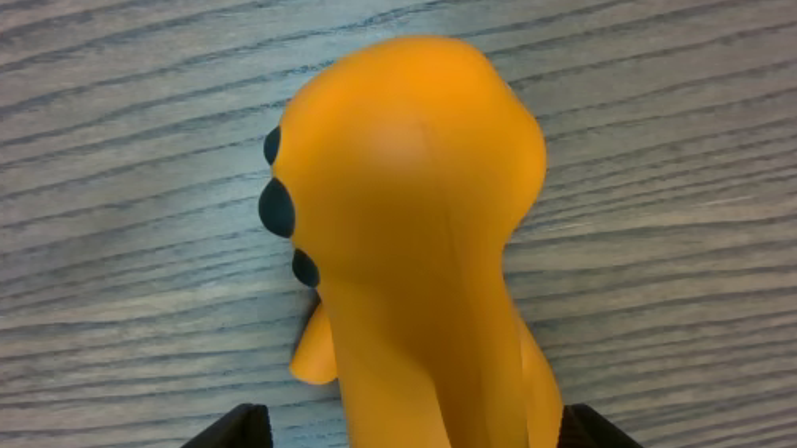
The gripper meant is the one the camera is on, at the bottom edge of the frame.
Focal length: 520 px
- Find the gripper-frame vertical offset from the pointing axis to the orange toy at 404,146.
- up by 46 mm
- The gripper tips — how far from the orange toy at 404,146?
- about 56 mm
